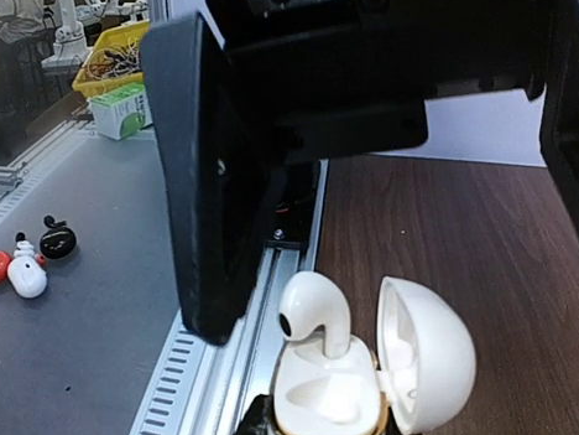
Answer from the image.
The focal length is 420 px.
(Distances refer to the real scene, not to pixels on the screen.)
The direct distance between the spot at (104, 35) and the spot at (58, 35) works out to 0.272 meters.
The spot at (58, 35) lies at roughly 1.075 meters from the camera.
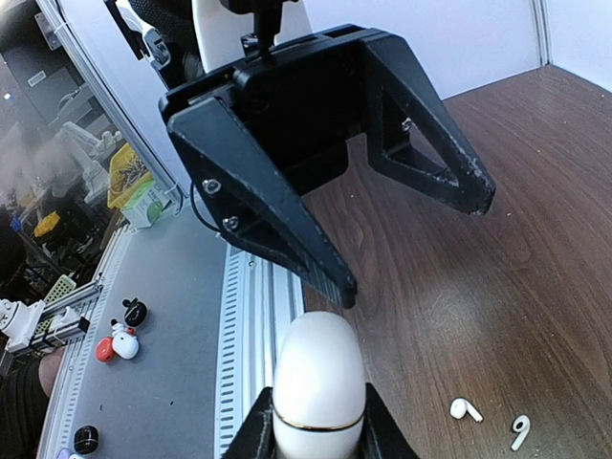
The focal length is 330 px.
The direct distance between the spot at (574, 171) and the spot at (49, 212) works out to 3.875 meters.
The spot at (574, 171) lies at roughly 0.356 meters from the camera.
